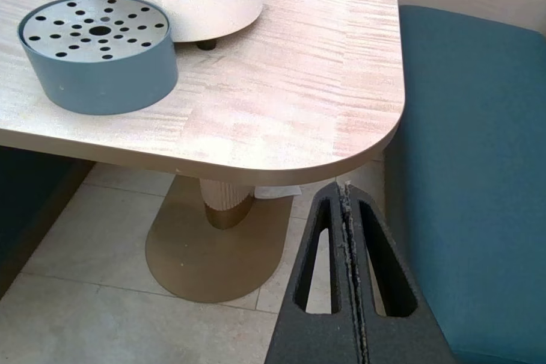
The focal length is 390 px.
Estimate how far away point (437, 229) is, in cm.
68.8
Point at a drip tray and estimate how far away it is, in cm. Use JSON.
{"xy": [99, 53], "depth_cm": 30.7}
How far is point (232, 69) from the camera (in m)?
0.405
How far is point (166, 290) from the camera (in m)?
1.028
